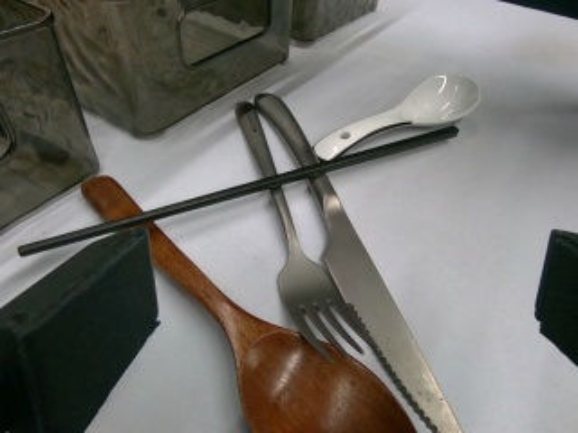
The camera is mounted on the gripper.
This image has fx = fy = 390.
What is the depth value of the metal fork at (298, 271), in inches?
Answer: From where the picture was taken, the metal fork at (298, 271) is about 6.7 inches away.
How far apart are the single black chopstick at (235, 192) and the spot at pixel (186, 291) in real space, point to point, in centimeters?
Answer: Going straight from the single black chopstick at (235, 192) to the spot at pixel (186, 291) covers 5.6 centimeters.
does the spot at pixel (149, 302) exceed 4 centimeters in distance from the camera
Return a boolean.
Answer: true
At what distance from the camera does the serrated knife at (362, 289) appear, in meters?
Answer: Relative to the camera, the serrated knife at (362, 289) sits at a depth of 0.165 meters.
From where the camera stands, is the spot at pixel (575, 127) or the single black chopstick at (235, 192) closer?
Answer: Of the two, the spot at pixel (575, 127) and the single black chopstick at (235, 192), the one nearest the camera is the single black chopstick at (235, 192).
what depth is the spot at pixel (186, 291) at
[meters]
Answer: The spot at pixel (186, 291) has a depth from the camera of 0.161 meters.
